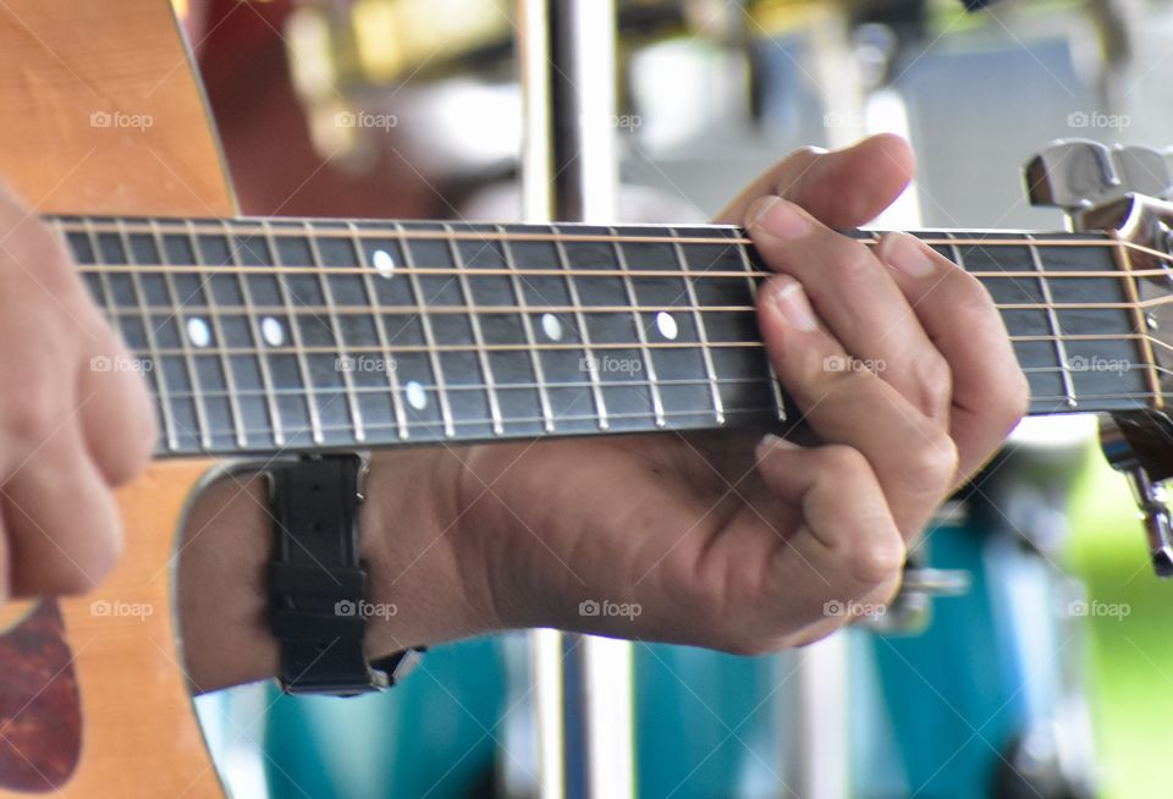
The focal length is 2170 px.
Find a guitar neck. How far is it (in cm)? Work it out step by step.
Location: (527, 328)
Edges: (125, 328), (1143, 328)
Size in the image = 1143 − 125 = 1018 px
Physical size ≈ 24.1 cm
Depth = focal length × physical size ÷ size in the image = 2170 × 24.1 ÷ 1018 = 51.4 cm
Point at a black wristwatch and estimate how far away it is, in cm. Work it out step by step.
Location: (324, 580)
Edges: (307, 456), (339, 695)
Size in the image = √((339 − 307)² + (695 − 456)²) = 241 px
Physical size ≈ 6.6 cm
Depth = focal length × physical size ÷ size in the image = 2170 × 6.6 ÷ 241 = 59.4 cm
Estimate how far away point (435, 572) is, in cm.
61.3
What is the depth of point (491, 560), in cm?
60.9
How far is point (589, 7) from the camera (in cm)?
74.3
